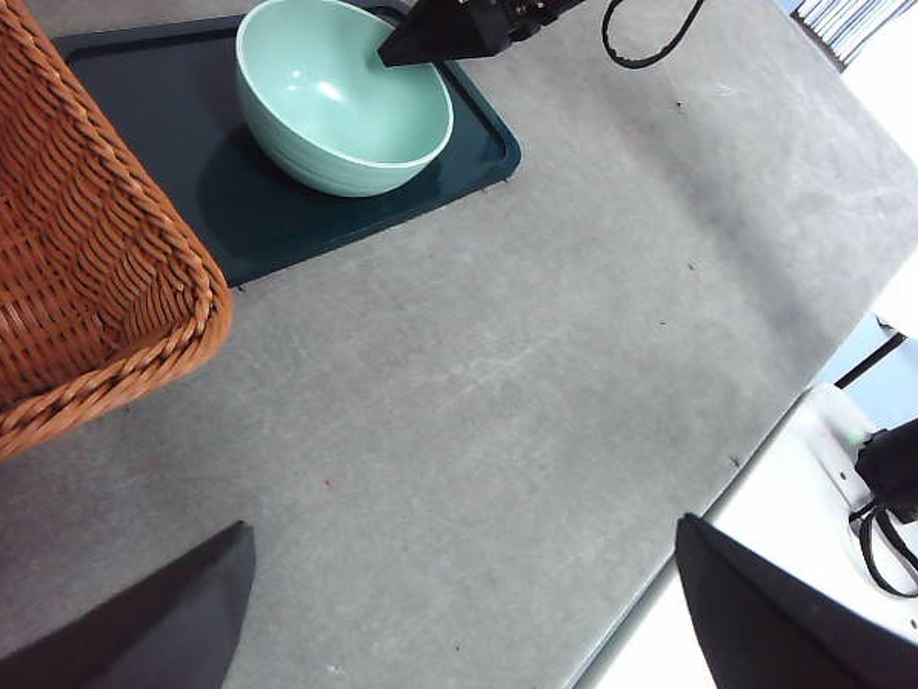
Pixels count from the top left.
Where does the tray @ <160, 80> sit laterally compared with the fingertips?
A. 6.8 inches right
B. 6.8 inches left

B. 6.8 inches left

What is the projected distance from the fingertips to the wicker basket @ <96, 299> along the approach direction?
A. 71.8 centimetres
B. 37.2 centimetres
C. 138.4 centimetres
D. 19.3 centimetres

D. 19.3 centimetres

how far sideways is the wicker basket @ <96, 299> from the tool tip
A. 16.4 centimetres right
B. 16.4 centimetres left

B. 16.4 centimetres left

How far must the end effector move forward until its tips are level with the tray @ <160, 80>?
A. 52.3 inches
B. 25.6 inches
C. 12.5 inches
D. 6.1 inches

C. 12.5 inches

